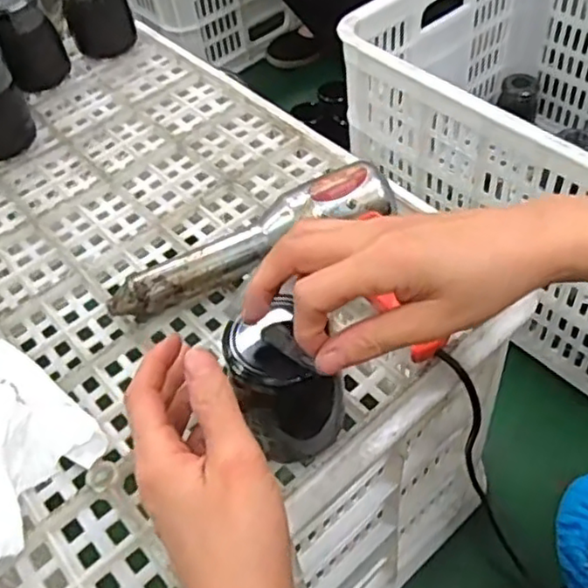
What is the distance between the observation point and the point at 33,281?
521mm

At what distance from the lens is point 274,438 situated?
15.00 inches

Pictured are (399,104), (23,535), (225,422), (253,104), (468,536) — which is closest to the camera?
(225,422)

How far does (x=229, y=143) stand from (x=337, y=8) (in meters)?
0.61

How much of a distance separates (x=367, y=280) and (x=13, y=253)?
14.42 inches

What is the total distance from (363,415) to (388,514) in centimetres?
17.8

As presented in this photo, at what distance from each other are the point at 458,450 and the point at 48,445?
0.34m

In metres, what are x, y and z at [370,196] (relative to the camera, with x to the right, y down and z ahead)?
(0.054, -0.069, 0.456)

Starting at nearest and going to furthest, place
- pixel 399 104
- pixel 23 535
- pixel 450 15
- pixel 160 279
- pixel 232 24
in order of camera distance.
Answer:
pixel 23 535
pixel 160 279
pixel 399 104
pixel 450 15
pixel 232 24

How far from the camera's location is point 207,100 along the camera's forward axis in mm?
656

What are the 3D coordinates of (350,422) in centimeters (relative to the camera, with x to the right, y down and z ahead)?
(3.6, 8.2, 42.0)

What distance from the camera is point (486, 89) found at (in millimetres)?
1075

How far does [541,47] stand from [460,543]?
2.541ft

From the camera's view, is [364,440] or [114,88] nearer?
[364,440]

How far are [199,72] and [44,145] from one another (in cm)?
17.5

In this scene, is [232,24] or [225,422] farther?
[232,24]

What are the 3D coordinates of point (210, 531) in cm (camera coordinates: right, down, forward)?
(-3.4, 9.7, 27.2)

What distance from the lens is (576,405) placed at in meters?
0.77

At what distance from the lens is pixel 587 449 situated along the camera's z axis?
736 mm

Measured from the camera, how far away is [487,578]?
2.236 feet

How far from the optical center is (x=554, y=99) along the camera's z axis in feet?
3.52

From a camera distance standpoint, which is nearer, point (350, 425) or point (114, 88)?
point (350, 425)

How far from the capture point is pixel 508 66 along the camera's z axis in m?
1.06
